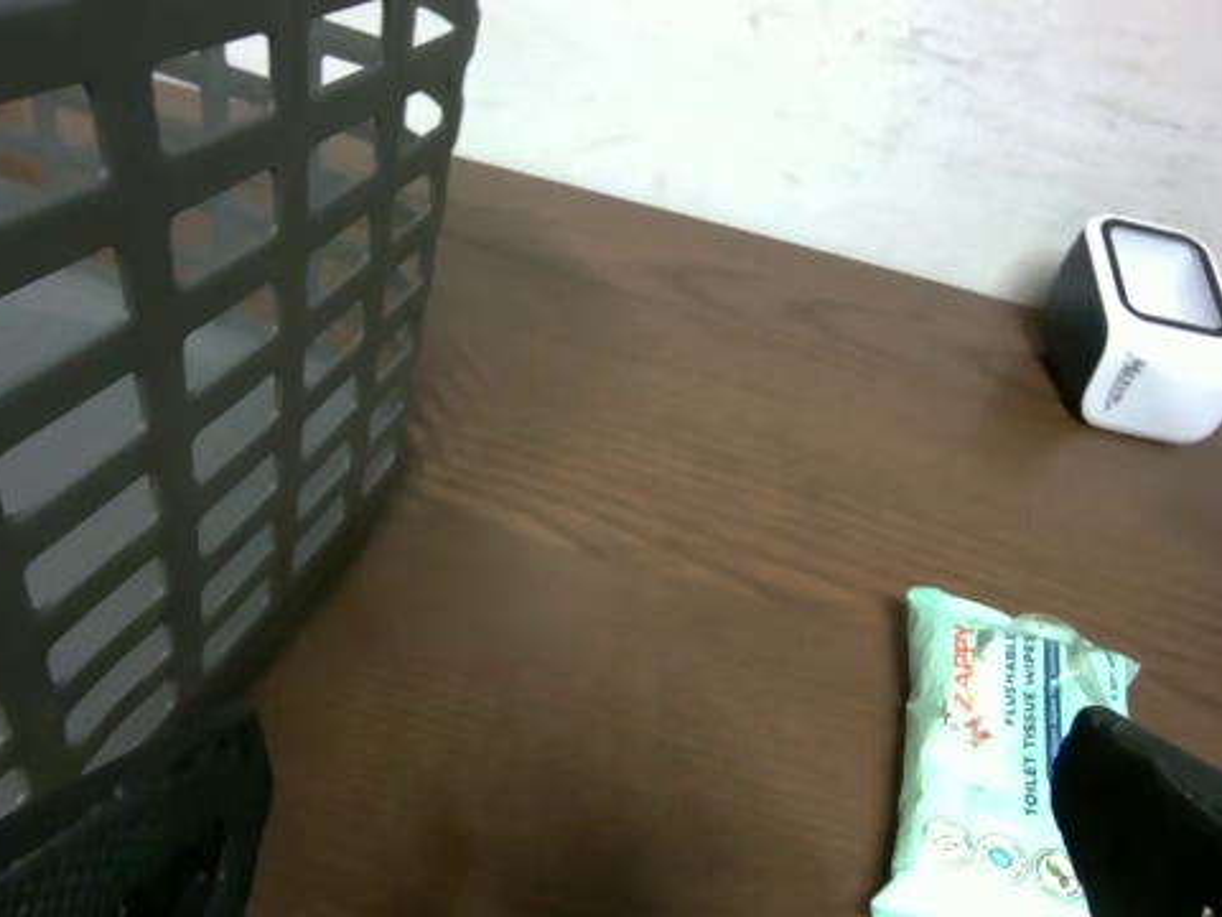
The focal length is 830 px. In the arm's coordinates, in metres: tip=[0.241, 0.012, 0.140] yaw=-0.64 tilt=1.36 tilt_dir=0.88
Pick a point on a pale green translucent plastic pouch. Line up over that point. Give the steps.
Pale green translucent plastic pouch: pixel (1011, 673)
Going straight down, the gripper lands: below the picture
Error right in the picture ≈ 0.148 m
Error up in the picture ≈ 0.120 m
Picture right, in the arm's axes = (cos(yaw), sin(yaw)) = (cos(-0.64), sin(-0.64)) = (0.802, -0.597)
Picture up, in the arm's axes = (-sin(yaw), cos(yaw)) = (0.597, 0.802)
Move = error right * picture right + error up * picture up = 0.148 * (0.802, -0.597) + 0.120 * (0.597, 0.802) = (0.190, 0.008) m
New position = tip + move = (0.241, 0.012) + (0.190, 0.008) = (0.431, 0.020) m
Distance to move = sqrt(0.190^2 + 0.008^2) = 0.190 m
Already lined up (within 0.02 m)? 0.190 >= 0.02, so no
